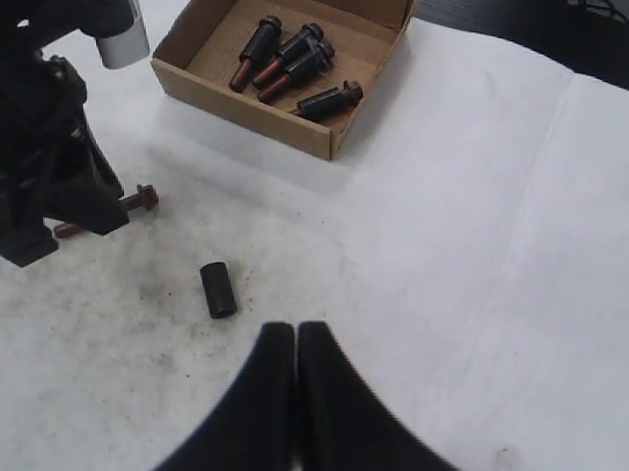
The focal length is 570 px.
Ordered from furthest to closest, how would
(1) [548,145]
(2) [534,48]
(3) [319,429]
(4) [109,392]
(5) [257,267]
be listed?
(2) [534,48], (1) [548,145], (5) [257,267], (4) [109,392], (3) [319,429]

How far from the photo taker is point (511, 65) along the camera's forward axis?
457 millimetres

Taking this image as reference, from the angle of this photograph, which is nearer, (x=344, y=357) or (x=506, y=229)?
(x=344, y=357)

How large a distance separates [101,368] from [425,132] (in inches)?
11.17

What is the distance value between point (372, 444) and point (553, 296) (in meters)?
0.342

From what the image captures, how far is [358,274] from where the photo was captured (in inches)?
15.29

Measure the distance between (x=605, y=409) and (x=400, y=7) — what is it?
0.321 metres

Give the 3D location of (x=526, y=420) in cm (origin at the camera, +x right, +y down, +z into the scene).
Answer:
(12.5, 11.0, 35.1)

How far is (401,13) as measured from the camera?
0.457 meters

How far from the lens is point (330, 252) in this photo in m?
0.395

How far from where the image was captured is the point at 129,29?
25.6 cm

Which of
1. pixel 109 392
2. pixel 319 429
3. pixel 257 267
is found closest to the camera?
pixel 319 429

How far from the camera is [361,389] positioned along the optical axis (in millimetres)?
90

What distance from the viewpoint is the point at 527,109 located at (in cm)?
44.3

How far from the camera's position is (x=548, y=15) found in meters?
0.483

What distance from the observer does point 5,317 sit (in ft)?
1.231

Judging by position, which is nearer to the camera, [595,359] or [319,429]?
[319,429]

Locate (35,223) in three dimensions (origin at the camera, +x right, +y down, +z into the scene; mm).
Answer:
(-130, -5, 263)

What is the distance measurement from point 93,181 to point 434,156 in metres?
0.245

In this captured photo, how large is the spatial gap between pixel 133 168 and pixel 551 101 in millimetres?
325

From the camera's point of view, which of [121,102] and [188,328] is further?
[121,102]

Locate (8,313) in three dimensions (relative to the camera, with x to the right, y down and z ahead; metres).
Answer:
(-0.203, 0.051, 0.377)

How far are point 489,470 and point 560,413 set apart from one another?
0.056 meters
